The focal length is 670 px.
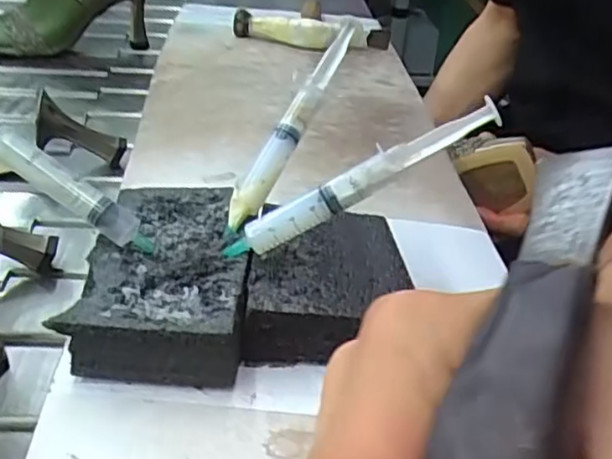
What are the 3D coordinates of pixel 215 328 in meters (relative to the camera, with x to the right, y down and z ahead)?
(-0.039, 0.043, 0.291)

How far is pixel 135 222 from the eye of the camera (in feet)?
1.116

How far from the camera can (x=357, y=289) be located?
329mm

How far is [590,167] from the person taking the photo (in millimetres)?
170

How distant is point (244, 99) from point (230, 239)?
0.262 m

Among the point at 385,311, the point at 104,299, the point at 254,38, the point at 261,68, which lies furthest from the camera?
the point at 254,38

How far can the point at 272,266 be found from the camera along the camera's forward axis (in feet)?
1.114

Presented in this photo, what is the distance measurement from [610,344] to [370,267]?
210mm

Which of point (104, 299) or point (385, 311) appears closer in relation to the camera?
point (385, 311)

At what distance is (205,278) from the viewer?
1.078 feet

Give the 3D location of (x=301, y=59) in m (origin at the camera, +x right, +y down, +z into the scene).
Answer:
(-0.005, -0.179, 0.703)

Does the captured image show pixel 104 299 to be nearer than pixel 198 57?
Yes

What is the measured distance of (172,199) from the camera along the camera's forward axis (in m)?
0.384

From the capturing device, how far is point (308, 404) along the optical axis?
308 millimetres

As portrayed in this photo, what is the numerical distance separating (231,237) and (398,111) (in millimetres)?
313

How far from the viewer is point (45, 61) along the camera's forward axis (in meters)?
0.784

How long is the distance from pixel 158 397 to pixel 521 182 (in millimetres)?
386

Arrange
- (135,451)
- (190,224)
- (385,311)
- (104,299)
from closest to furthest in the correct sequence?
(385,311) → (135,451) → (104,299) → (190,224)

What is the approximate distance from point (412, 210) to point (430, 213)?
1.3 cm

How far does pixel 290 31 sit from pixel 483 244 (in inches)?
15.32

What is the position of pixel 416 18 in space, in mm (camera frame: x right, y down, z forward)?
(436, -834, 2639)

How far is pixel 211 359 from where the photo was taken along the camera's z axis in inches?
11.65

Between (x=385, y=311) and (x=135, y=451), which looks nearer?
(x=385, y=311)
